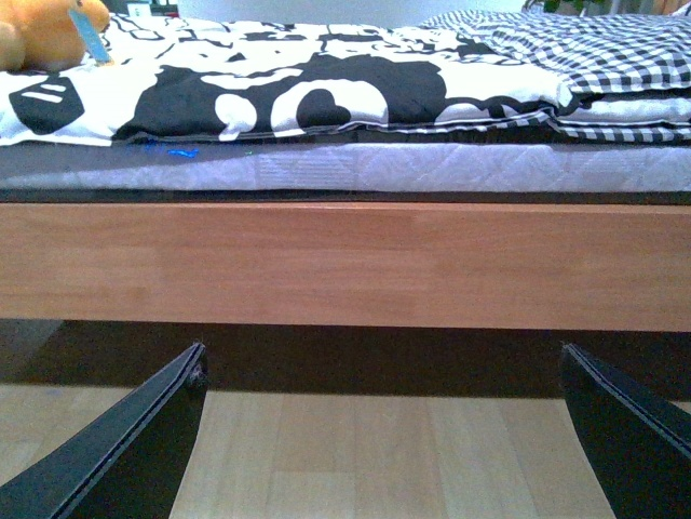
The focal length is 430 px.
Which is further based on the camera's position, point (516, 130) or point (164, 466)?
point (516, 130)

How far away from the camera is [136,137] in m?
0.443

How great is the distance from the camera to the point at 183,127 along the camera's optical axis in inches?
17.12

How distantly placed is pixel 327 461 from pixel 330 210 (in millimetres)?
396

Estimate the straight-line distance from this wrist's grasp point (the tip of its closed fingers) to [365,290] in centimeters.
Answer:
42.3

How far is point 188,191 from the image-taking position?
19.18 inches

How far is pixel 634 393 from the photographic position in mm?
80

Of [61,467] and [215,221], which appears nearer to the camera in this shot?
[61,467]

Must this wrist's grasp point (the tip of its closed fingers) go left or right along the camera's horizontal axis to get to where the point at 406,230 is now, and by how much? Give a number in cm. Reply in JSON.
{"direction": "right", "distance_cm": 6.1}

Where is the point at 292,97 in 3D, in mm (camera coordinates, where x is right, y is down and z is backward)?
(-54, -170, -437)

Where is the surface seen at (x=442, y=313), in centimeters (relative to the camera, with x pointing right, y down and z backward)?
(12.1, 6.1, -53.8)

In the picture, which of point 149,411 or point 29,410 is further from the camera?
point 29,410

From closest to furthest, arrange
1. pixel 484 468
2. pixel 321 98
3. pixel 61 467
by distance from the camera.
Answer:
pixel 61 467
pixel 321 98
pixel 484 468

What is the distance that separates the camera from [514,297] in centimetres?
52.6

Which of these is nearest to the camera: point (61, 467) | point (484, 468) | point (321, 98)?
point (61, 467)

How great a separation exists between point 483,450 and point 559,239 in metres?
0.362

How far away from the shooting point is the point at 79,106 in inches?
17.25

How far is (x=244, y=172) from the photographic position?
0.474 meters

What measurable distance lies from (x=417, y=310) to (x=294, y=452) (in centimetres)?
31.0

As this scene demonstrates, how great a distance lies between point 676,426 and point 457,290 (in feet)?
1.505

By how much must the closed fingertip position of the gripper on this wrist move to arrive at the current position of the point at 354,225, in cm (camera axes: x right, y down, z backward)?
(0.3, -6.6, -38.2)

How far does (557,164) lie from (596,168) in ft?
0.153

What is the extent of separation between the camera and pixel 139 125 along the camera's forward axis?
0.434 meters

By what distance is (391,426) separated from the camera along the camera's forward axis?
0.700 meters

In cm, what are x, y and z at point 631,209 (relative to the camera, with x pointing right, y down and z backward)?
(32.2, -6.2, -48.0)

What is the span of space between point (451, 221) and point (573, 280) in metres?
0.173

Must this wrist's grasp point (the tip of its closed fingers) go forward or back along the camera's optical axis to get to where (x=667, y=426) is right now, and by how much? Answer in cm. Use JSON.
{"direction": "back", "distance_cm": 2.9}
